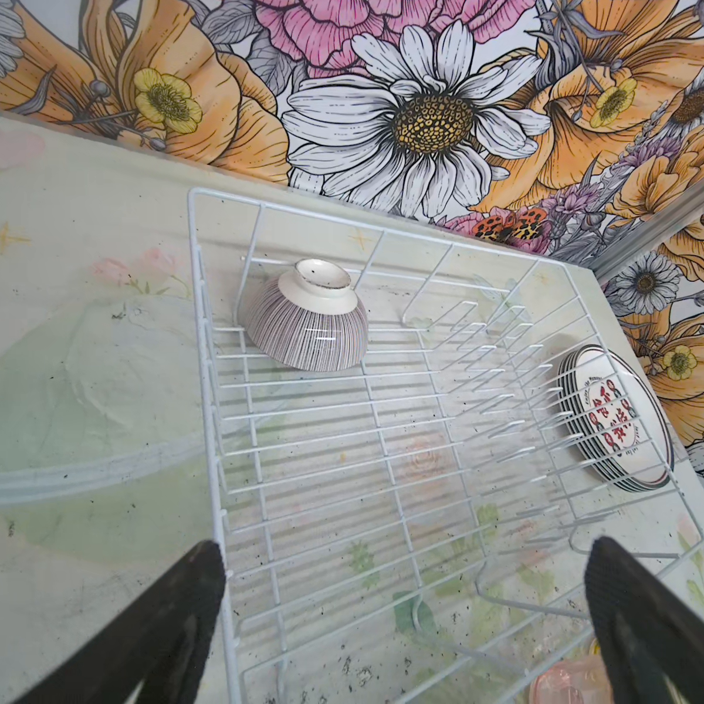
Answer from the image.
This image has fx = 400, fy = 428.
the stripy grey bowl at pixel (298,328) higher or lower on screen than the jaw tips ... higher
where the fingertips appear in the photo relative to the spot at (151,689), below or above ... above
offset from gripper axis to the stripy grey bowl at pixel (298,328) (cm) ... 8.4 to the left; 4.8 down
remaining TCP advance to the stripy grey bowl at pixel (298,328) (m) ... 0.228
